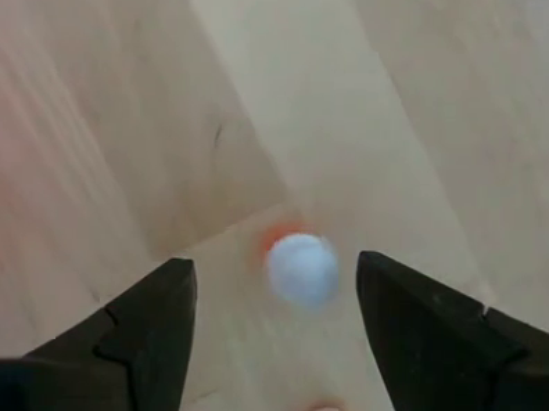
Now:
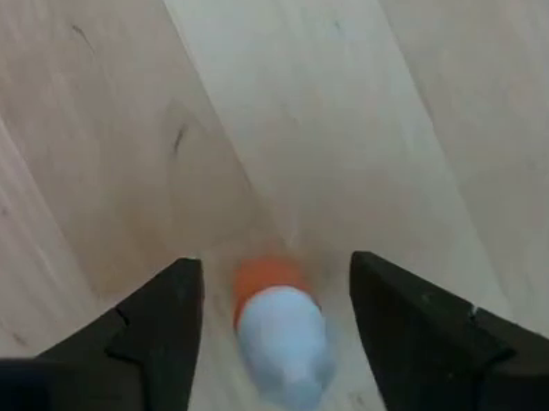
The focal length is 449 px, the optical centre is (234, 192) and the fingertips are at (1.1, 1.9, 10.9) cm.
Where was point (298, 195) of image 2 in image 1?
[314, 179]
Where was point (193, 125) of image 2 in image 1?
[230, 123]
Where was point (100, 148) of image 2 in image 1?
[159, 141]
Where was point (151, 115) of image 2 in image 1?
[197, 116]
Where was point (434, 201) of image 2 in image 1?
[418, 182]
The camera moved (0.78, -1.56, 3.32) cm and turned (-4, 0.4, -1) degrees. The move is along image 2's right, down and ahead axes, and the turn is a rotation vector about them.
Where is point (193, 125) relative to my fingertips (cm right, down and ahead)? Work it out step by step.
Match in image 1: (230, 123)
Lens distortion: small
Corrected for the turn = (230, 123) rotated by (4, -0.4, 1) degrees = (228, 90)
Shift in x = 228 - 193 = 35 px
Pixels from centre = 228 - 234 = -6 px
Depth = (focal length * move right - pixels from centre * move ahead) / shift = (449 * 0.78 - (-6) * 3.32) / 35 = (350.22 - (-19.92)) / 35 = 370.14 / 35 = 10.6 cm
Right of the camera = (x - centre x) * depth / focal length = (193 - 234) * 10.6 / 449 = -1.0 cm
Down from the camera = (y - centre y) * depth / focal length = (125 - 192) * 10.6 / 449 = -1.6 cm
From the fingertips = (right, down, depth) - fingertips = (-1.0, -1.6, 10.6) - (1.1, 1.9, 10.9) = (-2.1, -3.5, -0.3) cm
Is that point where the fingertips would close? no
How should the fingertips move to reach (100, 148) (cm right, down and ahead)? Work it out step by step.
Match in image 1: (159, 141)
Lens distortion: small
Corrected for the turn = (159, 141) rotated by (4, -0.4, 1) degrees = (156, 108)
Shift in x = 156 - 100 = 56 px
Pixels from centre = 156 - 234 = -78 px
Depth = (focal length * move right - pixels from centre * move ahead) / shift = (449 * 0.78 - (-78) * 3.32) / 56 = (350.22 - (-258.96)) / 56 = 609.18 / 56 = 10.9 cm
Right of the camera = (x - centre x) * depth / focal length = (100 - 234) * 10.9 / 449 = -3.3 cm
Down from the camera = (y - centre y) * depth / focal length = (148 - 192) * 10.9 / 449 = -1.1 cm
From the fingertips = (right, down, depth) - fingertips = (-3.3, -1.1, 10.9) - (1.1, 1.9, 10.9) = (-4.4, -3.0, 0.0) cm
Is that point where the fingertips would close? no
